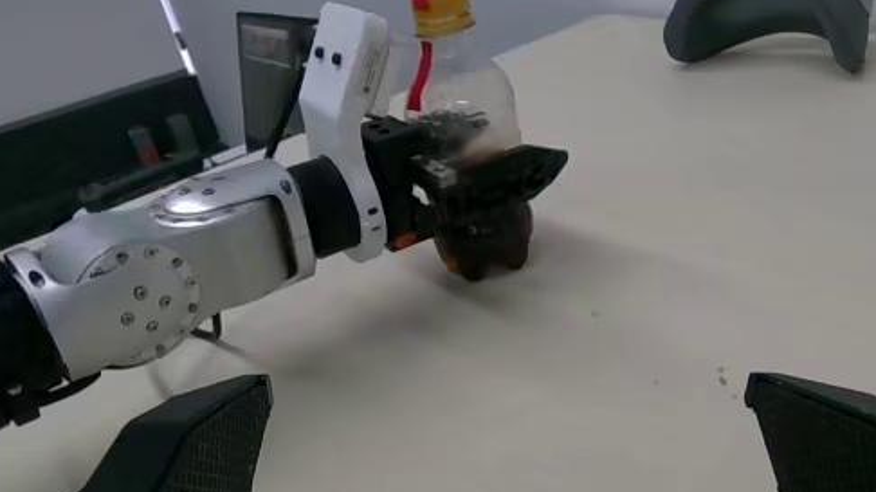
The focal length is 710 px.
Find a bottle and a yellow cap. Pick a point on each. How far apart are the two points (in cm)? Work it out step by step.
Bottle: at (460, 96), depth ≈ 35.8 cm
Yellow cap: at (440, 6), depth ≈ 34.4 cm
Difference across the image ≈ 4.1 cm
Depth difference = 35.8 - 34.4 = 1.4 cm
Total distance = √(difference across the image² + depth difference²) = √(4.1² + 1.4²) = 4.3 cm
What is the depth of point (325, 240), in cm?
33.6
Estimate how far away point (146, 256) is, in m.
0.287
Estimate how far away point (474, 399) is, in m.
0.328
